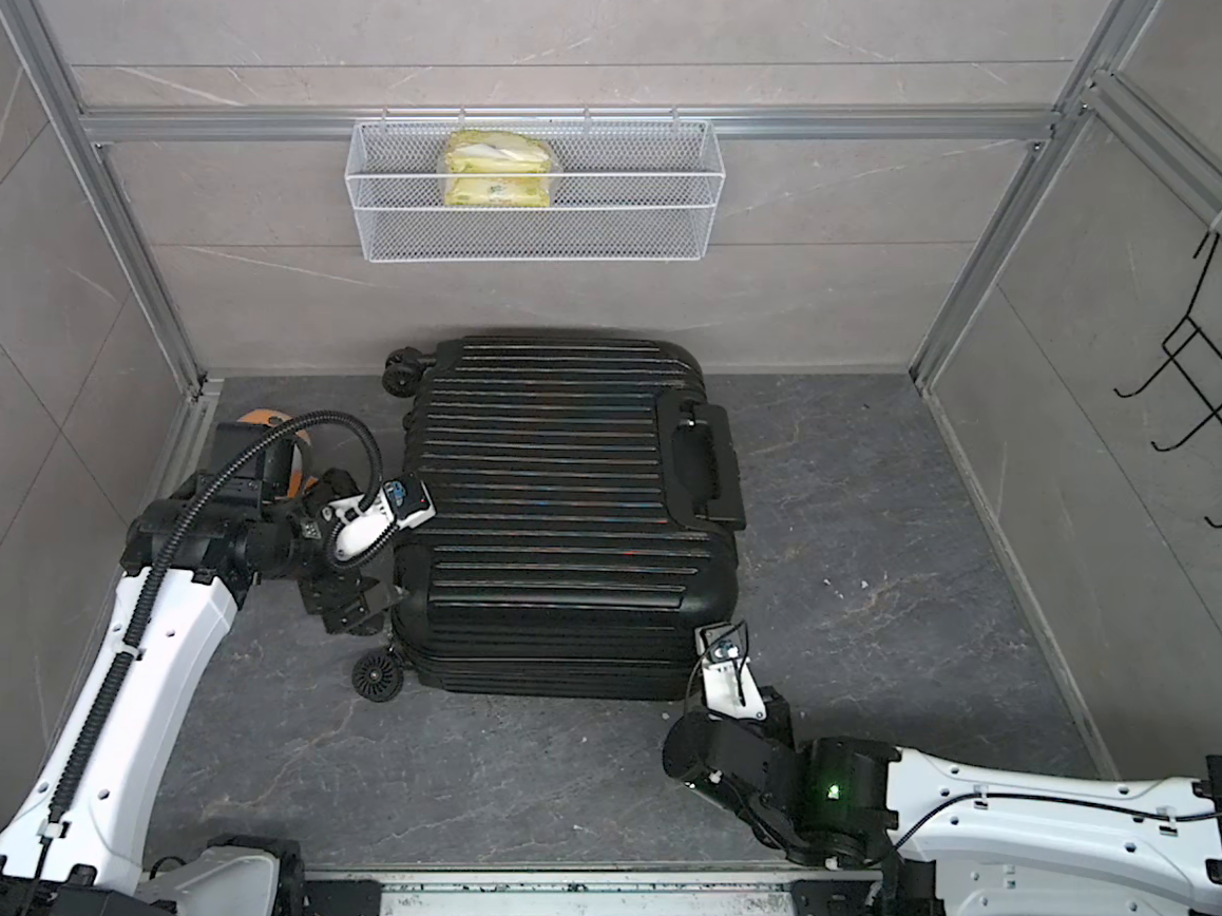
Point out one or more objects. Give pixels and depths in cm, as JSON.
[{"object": "white wire mesh basket", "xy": [460, 191], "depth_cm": 88.1}]
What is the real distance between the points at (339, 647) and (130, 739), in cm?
52.6
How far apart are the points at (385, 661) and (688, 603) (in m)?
0.356
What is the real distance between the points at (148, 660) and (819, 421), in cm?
100.0
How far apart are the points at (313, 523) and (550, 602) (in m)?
0.242
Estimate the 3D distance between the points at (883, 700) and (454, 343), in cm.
66.9
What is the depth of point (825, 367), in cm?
126.4
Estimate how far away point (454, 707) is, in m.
0.893
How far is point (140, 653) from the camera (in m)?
0.461
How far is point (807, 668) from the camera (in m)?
0.926
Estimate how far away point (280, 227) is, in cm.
106.0
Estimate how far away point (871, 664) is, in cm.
92.8
